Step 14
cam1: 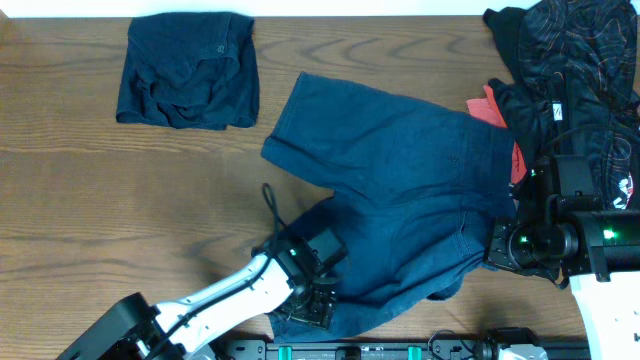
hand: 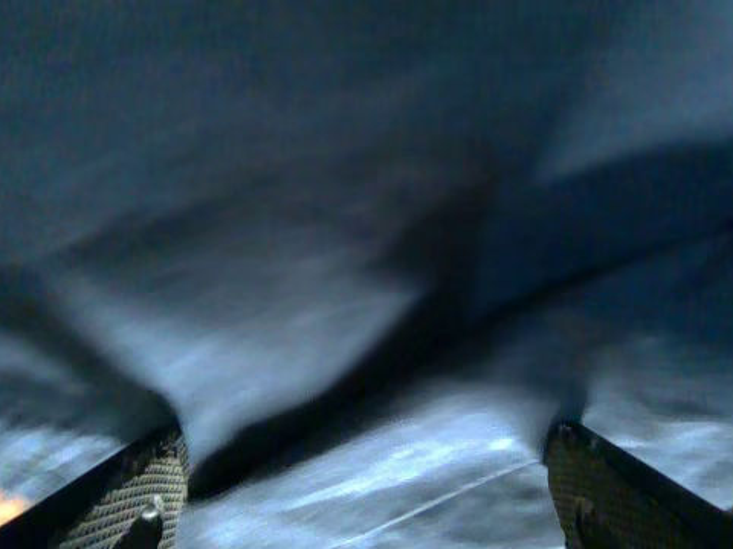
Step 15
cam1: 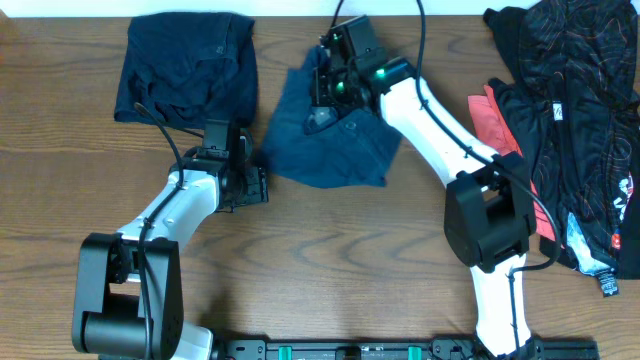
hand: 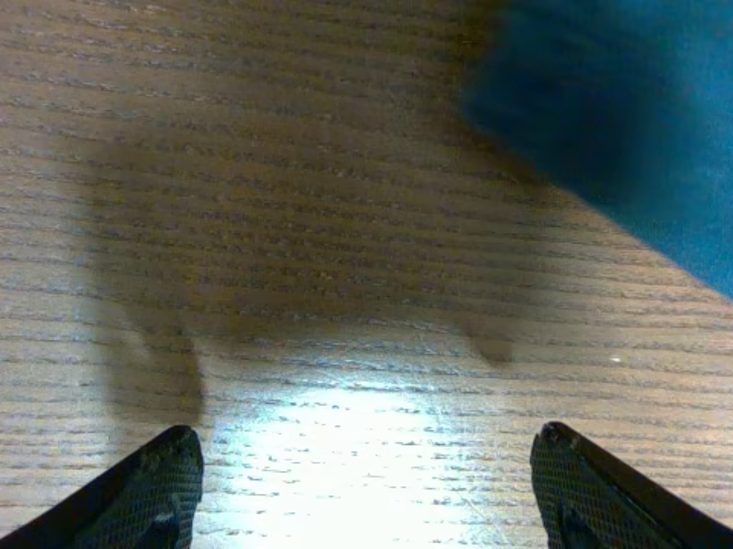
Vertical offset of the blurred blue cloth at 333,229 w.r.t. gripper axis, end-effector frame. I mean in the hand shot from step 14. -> 4.7 cm up
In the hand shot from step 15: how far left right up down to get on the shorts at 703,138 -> 7.3 cm to the right, 5.2 cm up
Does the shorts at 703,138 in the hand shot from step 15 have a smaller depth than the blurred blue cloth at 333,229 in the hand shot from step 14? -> no
